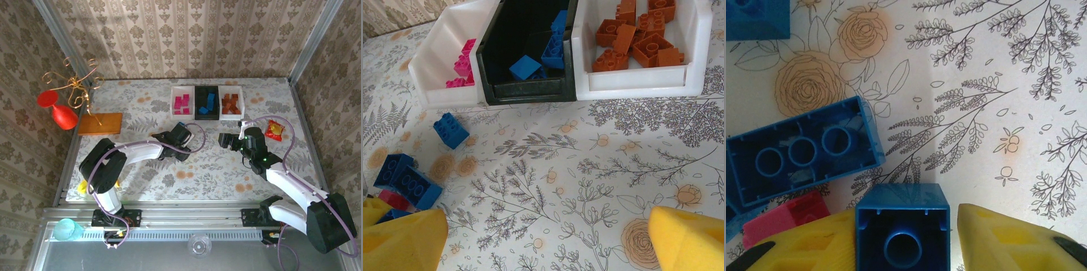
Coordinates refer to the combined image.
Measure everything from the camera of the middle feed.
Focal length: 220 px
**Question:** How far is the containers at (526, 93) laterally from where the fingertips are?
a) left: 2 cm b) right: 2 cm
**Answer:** a

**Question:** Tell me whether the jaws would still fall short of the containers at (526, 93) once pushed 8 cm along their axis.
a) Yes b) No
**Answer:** a

